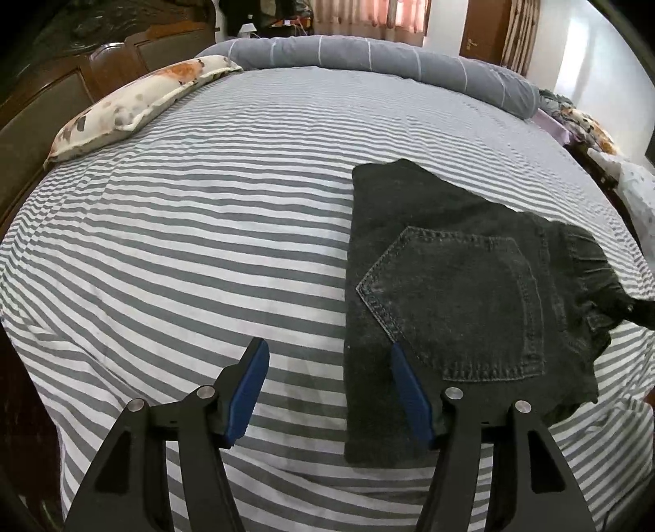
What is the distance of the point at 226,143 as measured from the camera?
0.292m

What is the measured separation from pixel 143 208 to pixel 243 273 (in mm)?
164

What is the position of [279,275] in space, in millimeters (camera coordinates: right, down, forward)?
(-34, -1, 177)

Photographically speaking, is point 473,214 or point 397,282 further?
point 473,214

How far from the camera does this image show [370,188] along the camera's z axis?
0.192 m

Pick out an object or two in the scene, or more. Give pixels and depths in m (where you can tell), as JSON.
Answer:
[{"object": "striped bed sheet", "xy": [184, 245], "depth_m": 0.188}, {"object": "grey bolster", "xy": [368, 57]}, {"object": "floral pillow", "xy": [135, 102]}, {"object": "folded black pants", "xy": [455, 286], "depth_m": 0.138}]

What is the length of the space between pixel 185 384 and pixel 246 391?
0.084 metres

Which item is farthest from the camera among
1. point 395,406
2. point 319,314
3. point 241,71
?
point 241,71

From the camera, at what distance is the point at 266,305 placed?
0.163 metres

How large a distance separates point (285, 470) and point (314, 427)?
32 mm

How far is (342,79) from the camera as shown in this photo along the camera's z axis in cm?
56.0

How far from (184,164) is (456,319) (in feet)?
1.096

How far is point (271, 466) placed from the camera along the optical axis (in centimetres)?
10.9

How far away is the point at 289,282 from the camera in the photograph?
0.174 meters

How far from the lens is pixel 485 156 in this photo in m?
0.332

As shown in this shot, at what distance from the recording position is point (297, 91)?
45.2 cm

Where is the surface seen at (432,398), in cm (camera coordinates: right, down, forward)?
(3.5, 4.0, 7.0)

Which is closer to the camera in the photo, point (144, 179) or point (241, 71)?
point (144, 179)
